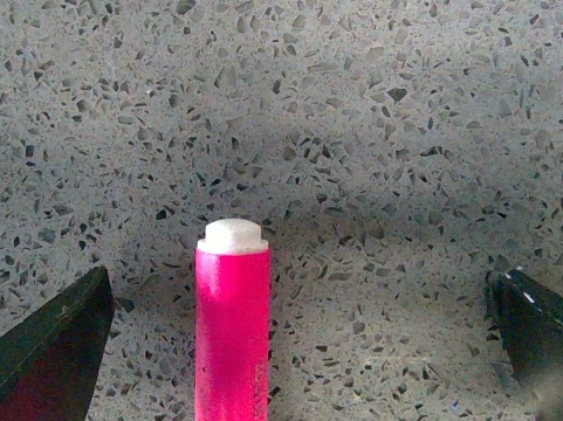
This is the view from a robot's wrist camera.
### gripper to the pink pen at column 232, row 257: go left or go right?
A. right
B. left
B

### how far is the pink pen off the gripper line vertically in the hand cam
up by 1.0 cm

